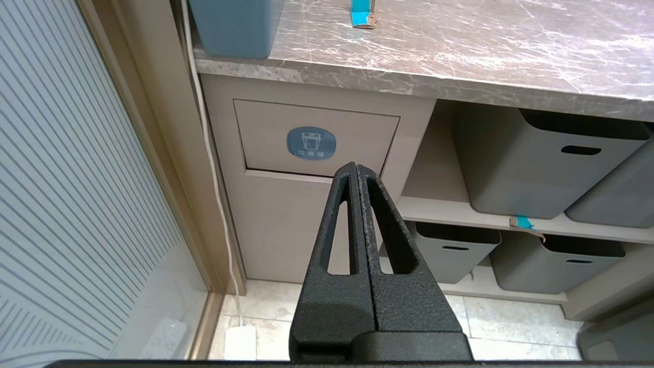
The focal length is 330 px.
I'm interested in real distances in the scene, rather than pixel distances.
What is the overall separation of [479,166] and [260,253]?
67.4 cm

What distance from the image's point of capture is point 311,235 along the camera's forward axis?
94.0 centimetres

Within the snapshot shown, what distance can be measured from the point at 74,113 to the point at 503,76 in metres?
0.602

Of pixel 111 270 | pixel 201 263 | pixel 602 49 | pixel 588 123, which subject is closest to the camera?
pixel 111 270

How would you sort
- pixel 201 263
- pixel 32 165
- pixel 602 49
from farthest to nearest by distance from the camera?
1. pixel 201 263
2. pixel 602 49
3. pixel 32 165

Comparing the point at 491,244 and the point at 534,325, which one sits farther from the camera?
the point at 534,325

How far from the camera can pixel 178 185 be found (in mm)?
691

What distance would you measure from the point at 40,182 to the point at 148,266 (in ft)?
1.010

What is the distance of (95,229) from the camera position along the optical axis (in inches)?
18.57

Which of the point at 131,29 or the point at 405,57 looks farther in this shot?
the point at 405,57

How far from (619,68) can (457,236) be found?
0.588 meters

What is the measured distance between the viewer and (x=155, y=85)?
52.0cm

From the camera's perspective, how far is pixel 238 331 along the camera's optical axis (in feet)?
3.486

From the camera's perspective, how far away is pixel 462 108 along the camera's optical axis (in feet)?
3.342

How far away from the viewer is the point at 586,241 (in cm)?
108.1

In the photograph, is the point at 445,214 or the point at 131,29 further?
the point at 445,214

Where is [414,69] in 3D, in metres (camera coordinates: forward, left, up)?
(0.511, -0.134, 0.181)

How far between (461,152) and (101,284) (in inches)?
36.42

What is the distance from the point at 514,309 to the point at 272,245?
2.975 ft

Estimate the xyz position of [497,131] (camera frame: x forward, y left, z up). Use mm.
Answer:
(781, -398, 133)

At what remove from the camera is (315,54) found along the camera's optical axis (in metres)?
0.514

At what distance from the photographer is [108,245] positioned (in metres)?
0.505

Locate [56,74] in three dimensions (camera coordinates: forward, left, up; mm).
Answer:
(375, 304, 128)
